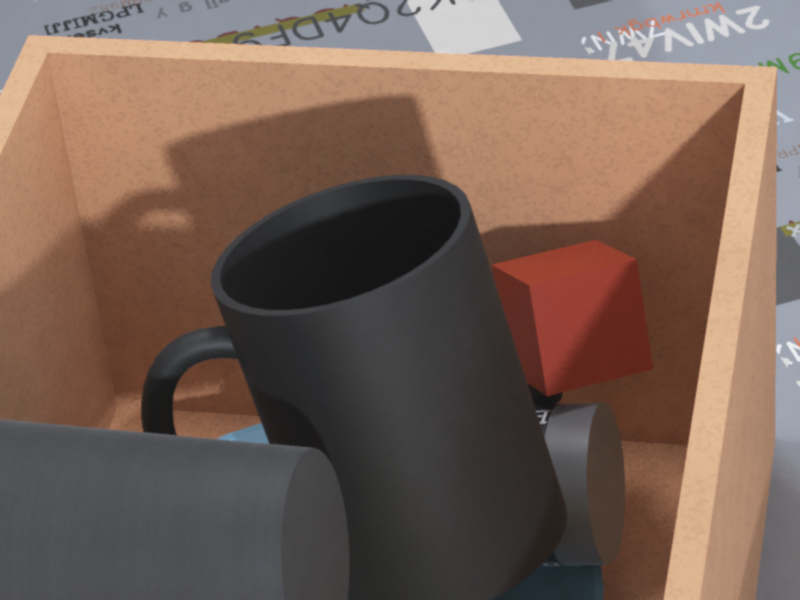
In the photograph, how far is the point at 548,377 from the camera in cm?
95.3

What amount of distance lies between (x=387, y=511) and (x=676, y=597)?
0.120 m

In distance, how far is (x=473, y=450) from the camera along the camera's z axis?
0.865m

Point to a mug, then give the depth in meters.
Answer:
(388, 383), 0.846 meters

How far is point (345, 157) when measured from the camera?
3.288 ft

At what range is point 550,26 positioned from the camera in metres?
1.276

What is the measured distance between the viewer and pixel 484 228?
1012 millimetres

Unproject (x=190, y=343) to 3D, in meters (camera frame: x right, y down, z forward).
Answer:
(-0.064, 0.013, 0.877)

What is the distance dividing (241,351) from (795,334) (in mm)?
315

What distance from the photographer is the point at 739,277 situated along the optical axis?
87.6 cm

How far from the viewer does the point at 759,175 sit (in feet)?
2.994

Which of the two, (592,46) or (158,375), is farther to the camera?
(592,46)

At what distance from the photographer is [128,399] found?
110.1 cm

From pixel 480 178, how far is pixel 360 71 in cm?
5.8

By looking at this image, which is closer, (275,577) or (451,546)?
(275,577)

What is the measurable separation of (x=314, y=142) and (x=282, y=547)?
239 mm

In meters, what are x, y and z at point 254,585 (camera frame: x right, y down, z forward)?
(-0.040, 0.079, 0.796)

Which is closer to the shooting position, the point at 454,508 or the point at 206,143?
the point at 454,508
